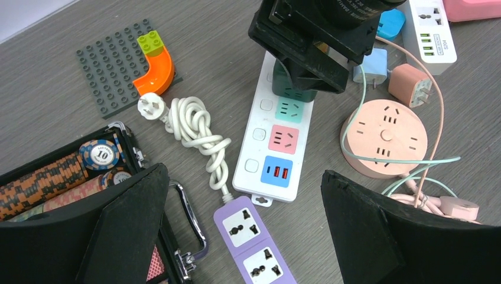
Question: relative to the white plug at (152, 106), is the purple power strip at (254, 251) down or up in the photo
Answer: down

Question: The purple power strip at (254, 251) is the destination. Which way should the white plug be pushed: left or right?
Answer: right

Question: To get the long white power strip at (266, 176) to the white plug, which way does it have to go in the frame: down or up?
Answer: up

Question: If the robot picked up the white plug, which horizontal direction would it need to carry it to reach the long white power strip at (266, 176)?
Answer: right

